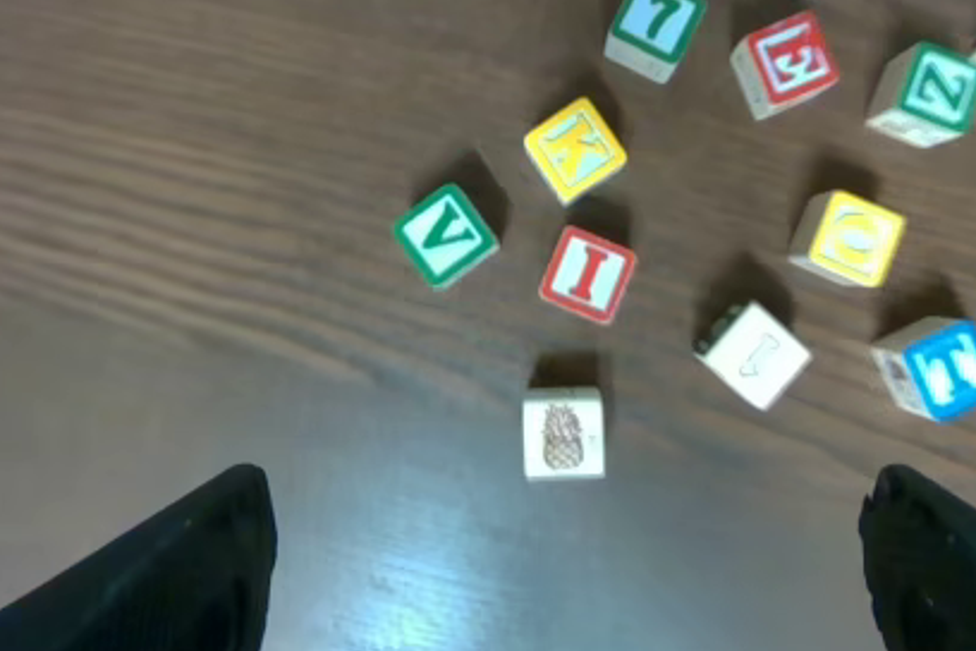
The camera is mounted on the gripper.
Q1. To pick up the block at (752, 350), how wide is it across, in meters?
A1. I'd say 0.035 m.

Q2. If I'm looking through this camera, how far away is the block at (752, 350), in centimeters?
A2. Its depth is about 29.8 cm.

